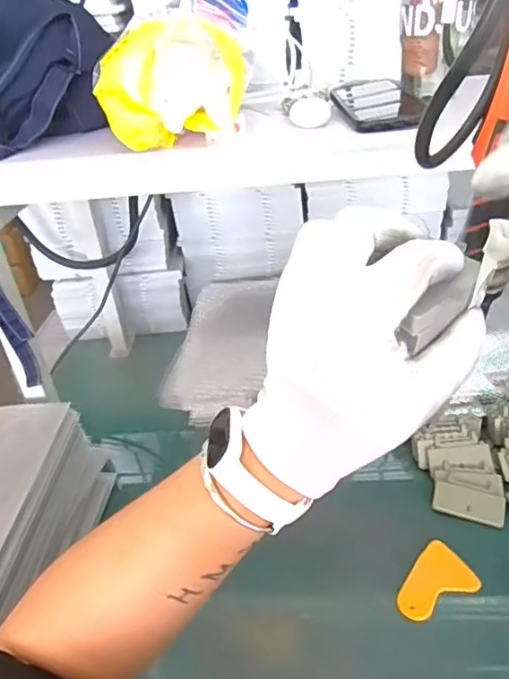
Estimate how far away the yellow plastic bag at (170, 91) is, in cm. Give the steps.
Edges: (94, 82), (247, 82)
Actual size ~ 15.4 cm
Size in pixels = 247 - 94 = 153 px
Focal length ~ 530 px
Distance from the camera = focal length * actual size / size in pixels = 530 * 15.4 / 153 = 53.3 cm
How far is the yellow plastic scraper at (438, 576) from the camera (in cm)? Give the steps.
Edges: (462, 559), (404, 617)
Actual size ~ 9.5 cm
Size in pixels = sqrt((462 - 404)**2 + (617 - 559)**2) = 82 px
Distance from the camera = focal length * actual size / size in pixels = 530 * 9.5 / 82 = 61.4 cm
